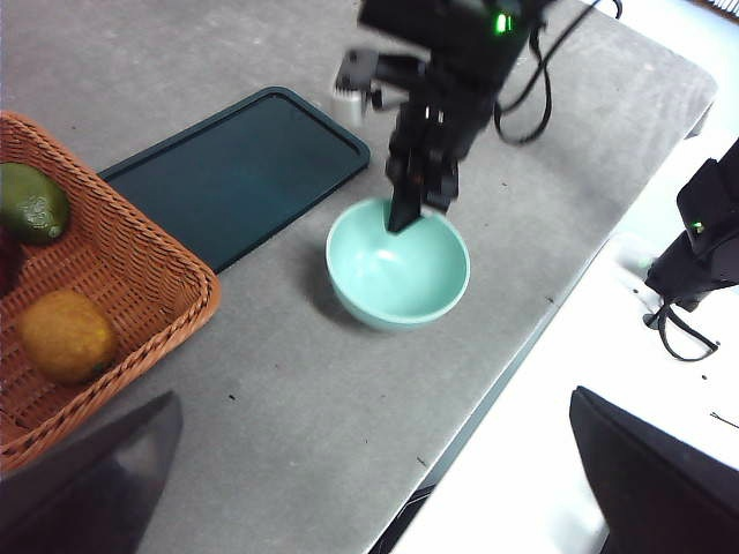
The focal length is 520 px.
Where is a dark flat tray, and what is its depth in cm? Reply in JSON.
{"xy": [231, 167], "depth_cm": 55.4}
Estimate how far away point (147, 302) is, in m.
0.441
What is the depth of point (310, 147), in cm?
59.4
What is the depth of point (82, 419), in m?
0.339
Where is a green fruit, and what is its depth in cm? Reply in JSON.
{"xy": [29, 202], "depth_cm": 41.8}
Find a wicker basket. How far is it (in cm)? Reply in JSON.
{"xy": [128, 271], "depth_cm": 44.3}
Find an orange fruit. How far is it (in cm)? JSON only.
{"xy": [67, 335], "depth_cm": 36.5}
